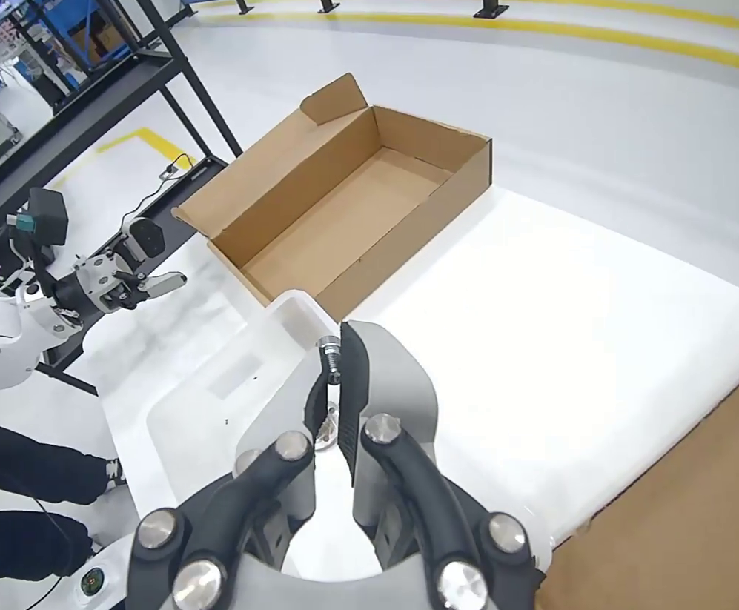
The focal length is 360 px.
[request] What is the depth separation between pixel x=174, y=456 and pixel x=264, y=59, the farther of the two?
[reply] Around 261.5 centimetres
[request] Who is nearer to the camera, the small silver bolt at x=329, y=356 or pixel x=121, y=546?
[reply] The small silver bolt at x=329, y=356
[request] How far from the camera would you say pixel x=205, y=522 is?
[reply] Around 6.3 centimetres
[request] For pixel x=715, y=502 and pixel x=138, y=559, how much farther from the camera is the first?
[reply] Around 19.2 centimetres
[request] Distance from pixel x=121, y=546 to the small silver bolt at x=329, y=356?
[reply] Around 79.3 centimetres
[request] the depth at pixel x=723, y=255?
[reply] Around 101.3 centimetres
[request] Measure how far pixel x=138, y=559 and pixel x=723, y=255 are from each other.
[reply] Around 141.5 centimetres
